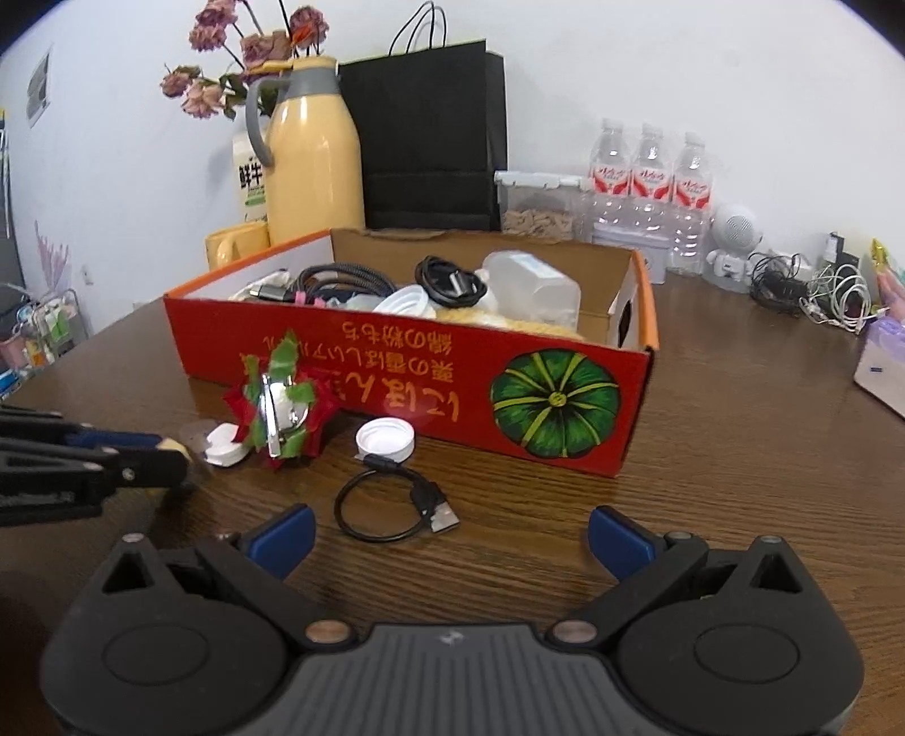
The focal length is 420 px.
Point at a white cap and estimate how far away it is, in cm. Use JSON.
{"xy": [388, 435], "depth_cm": 21.5}
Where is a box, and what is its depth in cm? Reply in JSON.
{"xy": [560, 402], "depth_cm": 18.3}
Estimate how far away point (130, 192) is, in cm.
84.9
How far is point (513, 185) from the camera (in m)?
0.484
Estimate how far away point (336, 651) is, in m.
0.052
